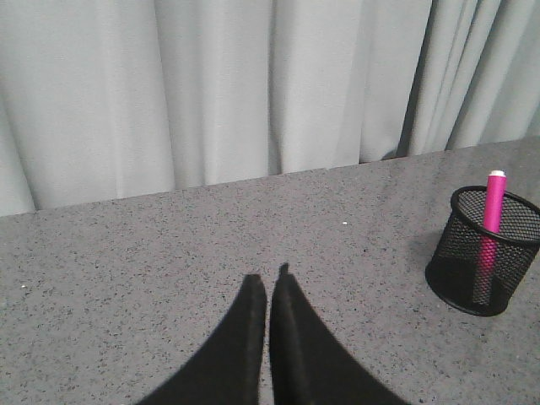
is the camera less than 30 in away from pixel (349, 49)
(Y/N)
Y
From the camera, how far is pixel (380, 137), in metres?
Its depth is about 0.677 m.
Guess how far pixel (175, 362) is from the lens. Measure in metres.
Its depth is about 0.332 m.
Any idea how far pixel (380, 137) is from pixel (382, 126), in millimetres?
Straight line: 22 mm.
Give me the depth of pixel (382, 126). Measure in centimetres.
66.3 cm or so.
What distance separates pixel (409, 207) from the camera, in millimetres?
I'd estimate 543 mm.
